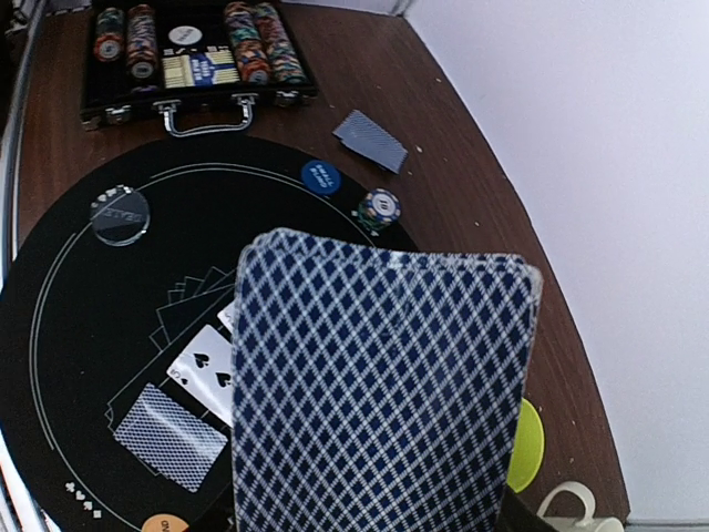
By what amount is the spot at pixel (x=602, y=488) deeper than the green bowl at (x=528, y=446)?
roughly 7.8 cm
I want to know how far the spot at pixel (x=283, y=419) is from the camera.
roughly 6.3 cm
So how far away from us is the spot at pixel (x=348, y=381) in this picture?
roughly 6.8 cm
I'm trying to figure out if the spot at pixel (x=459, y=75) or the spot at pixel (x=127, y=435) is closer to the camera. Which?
the spot at pixel (x=127, y=435)
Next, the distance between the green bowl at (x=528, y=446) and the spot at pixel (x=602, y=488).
roughly 26.8 cm
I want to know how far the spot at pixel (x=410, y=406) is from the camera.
roughly 6.6 cm
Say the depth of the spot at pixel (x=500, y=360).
roughly 6.3 cm
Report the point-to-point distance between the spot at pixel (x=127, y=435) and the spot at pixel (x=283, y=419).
roughly 28.5 cm
